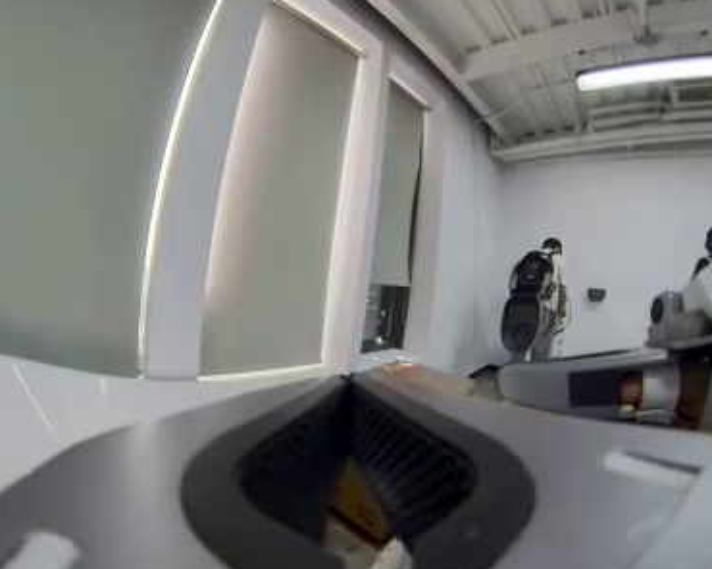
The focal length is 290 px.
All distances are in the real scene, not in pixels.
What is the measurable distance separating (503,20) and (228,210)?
2.171 meters

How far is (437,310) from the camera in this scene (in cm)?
222.1

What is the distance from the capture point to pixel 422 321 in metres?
2.210

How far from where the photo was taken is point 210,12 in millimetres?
920

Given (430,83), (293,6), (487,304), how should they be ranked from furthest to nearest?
(487,304), (430,83), (293,6)

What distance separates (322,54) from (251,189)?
985mm

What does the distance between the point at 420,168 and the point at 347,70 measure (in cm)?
99.1

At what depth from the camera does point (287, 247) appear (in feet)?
4.838

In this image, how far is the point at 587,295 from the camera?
96.61 inches

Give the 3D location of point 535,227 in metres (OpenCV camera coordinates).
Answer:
(1.941, -0.559, 2.818)

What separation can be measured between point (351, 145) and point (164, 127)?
1054mm

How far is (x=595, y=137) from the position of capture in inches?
79.13

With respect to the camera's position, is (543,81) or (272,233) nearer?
(272,233)

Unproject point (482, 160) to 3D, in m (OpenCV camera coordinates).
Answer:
(1.282, -1.210, 2.614)

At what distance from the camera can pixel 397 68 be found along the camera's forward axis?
5.585ft

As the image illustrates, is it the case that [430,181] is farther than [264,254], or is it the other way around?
[430,181]

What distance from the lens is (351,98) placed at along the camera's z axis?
1613 millimetres
